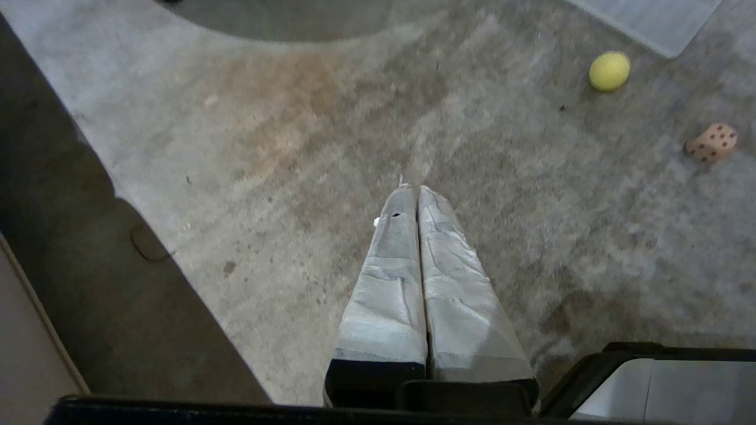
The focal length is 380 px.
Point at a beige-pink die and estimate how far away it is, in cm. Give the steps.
Pixel: (710, 142)
Opposite edges: (704, 132), (721, 156)
Span in the image = sqrt((721 - 704)^2 + (156 - 132)^2) = 29 px
Real span ≈ 5.1 cm
Depth = focal length * real span / span in the image = 380 * 5.1 / 29 = 66.8 cm
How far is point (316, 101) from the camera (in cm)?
75.5
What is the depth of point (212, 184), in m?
0.721
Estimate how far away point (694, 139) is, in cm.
66.3
